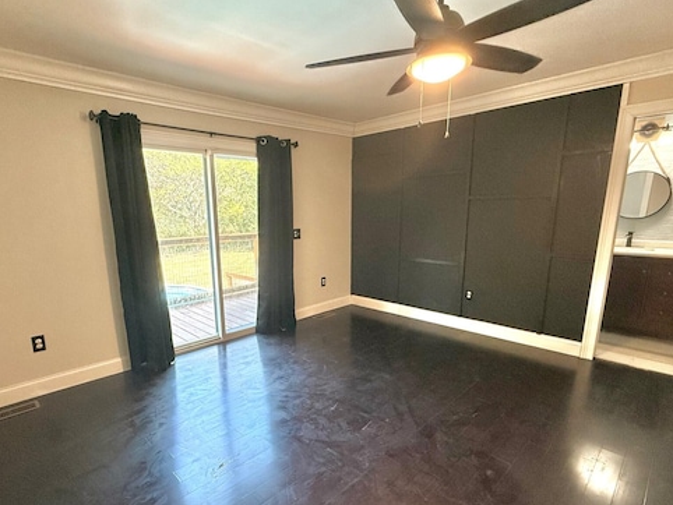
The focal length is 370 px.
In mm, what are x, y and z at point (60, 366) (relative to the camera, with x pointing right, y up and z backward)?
(-2185, -899, -2603)

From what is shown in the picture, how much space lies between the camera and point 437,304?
14.4ft

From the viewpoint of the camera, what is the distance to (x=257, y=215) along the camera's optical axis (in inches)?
155

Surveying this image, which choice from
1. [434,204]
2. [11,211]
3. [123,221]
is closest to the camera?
[11,211]

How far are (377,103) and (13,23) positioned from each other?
2953 millimetres

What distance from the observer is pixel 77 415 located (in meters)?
2.28

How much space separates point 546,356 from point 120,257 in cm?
386

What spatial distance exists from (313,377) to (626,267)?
3287 mm

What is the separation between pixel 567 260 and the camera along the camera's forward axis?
3.54 m

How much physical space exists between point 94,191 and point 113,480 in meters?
2.09

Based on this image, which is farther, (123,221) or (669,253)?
(669,253)

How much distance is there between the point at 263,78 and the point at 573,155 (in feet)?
8.91

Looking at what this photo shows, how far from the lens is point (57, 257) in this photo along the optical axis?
2.57 metres

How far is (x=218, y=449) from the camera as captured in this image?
2005 millimetres

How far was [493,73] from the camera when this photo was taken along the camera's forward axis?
3160 millimetres

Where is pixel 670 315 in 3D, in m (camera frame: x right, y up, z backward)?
(3.09, -0.62, -3.72)

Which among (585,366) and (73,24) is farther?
(585,366)

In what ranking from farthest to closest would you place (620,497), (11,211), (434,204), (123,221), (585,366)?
(434,204) > (585,366) > (123,221) > (11,211) > (620,497)

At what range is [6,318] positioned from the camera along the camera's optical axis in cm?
234

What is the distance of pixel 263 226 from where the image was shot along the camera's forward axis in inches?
154

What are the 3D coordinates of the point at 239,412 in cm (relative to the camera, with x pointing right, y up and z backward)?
(-69, -113, -241)

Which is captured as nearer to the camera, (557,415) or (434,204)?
(557,415)

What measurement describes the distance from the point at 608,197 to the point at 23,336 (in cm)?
473
